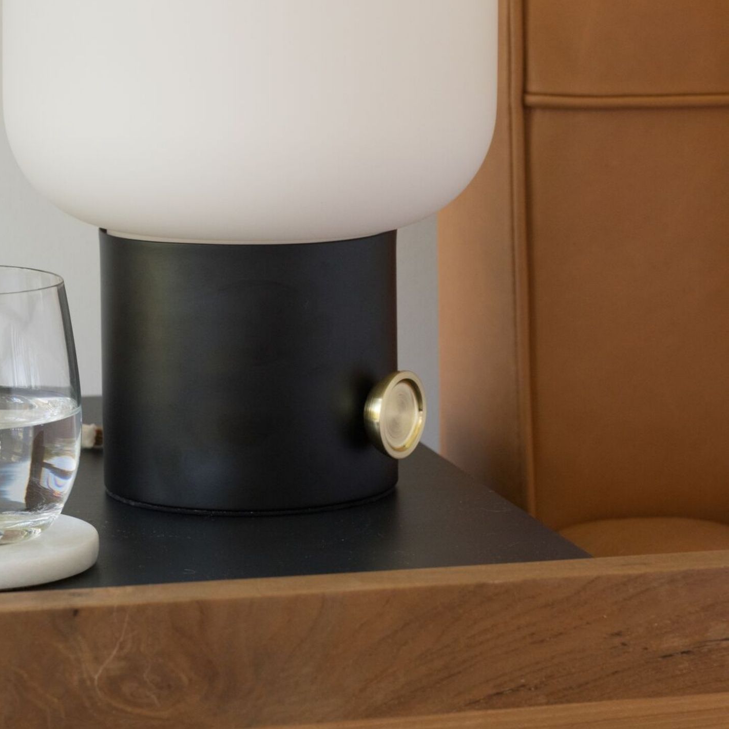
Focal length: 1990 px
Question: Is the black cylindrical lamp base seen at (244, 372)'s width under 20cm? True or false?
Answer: True.

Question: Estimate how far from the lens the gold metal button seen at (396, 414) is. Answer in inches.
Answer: Close to 32.8in.

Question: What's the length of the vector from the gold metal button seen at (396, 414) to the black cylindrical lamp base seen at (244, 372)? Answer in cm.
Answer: ~7.3cm

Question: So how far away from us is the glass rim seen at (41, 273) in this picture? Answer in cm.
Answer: That's 74.0cm.

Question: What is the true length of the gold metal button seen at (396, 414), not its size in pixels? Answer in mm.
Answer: around 36mm

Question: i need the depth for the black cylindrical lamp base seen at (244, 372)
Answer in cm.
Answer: About 80.2cm from the camera.

